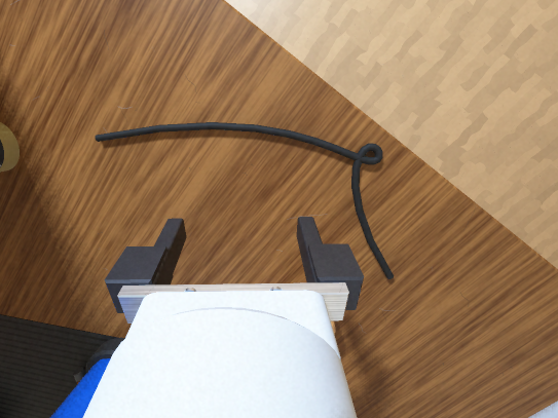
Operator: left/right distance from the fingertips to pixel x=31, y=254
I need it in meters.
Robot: 0.255 m to the left
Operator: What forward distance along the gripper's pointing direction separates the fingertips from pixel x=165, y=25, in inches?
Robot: ~5.3 in
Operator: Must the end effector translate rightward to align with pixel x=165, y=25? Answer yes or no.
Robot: no
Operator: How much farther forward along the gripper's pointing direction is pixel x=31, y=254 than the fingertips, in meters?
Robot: ~0.108 m
